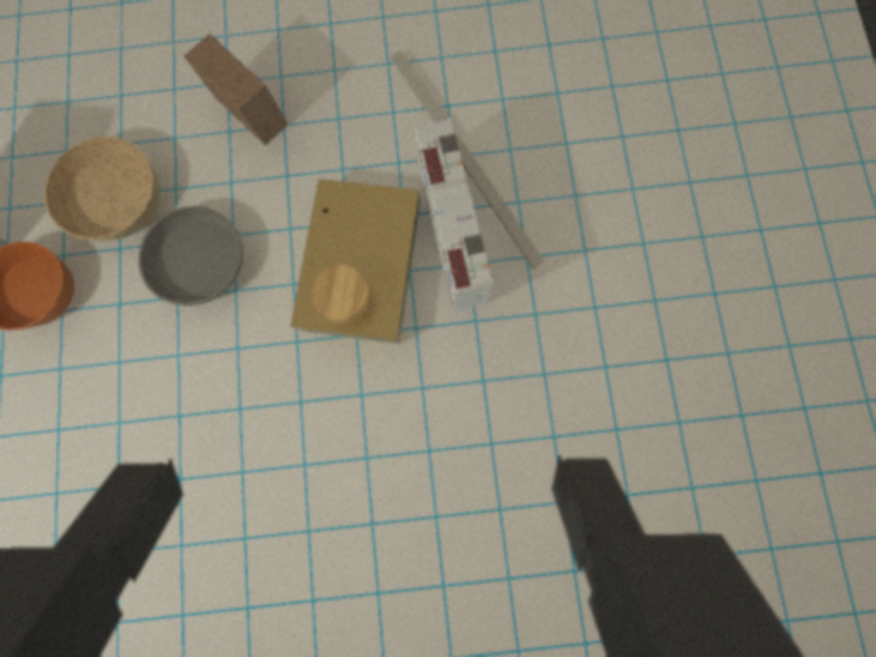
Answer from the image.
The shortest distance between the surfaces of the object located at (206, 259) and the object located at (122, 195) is 1.0 cm.
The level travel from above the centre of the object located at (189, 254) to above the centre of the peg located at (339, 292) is 13.0 cm.
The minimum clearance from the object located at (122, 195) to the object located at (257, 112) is 7.5 cm.
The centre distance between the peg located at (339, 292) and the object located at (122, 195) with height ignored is 22.1 cm.
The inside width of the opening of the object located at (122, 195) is 8.5 cm.
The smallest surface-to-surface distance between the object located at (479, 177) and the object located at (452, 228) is 0.6 cm.
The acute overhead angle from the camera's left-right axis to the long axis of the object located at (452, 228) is 77°.
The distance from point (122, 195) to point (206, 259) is 9.3 cm.
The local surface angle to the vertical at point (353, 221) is 90°.
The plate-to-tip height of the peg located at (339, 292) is 1.6 cm.
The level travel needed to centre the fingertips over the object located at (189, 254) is 22.6 cm.
